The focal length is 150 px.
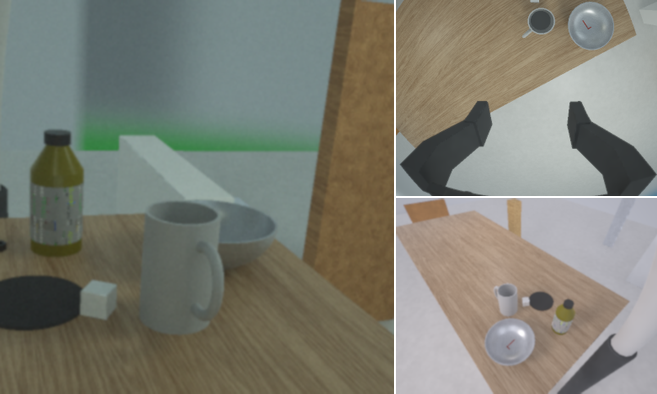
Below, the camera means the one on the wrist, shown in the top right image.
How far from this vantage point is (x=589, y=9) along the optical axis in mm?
393

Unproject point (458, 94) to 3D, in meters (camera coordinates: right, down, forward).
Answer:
(-0.282, -0.012, 0.597)

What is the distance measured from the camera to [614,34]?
1.423 feet

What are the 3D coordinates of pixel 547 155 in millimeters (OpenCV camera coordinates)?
(300, 839, 2090)

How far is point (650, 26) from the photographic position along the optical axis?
1.099m

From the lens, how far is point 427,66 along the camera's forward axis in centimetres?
54.2

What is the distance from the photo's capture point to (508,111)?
1.730 metres

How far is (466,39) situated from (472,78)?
0.151 meters

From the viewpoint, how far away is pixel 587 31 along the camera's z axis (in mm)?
437

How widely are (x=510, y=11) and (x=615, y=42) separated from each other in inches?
14.67

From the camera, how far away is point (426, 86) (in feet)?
1.933

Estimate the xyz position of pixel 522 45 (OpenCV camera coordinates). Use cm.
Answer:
(-1.4, -17.3, 48.2)

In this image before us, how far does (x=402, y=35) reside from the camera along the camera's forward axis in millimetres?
474

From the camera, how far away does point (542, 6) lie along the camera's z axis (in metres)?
0.414
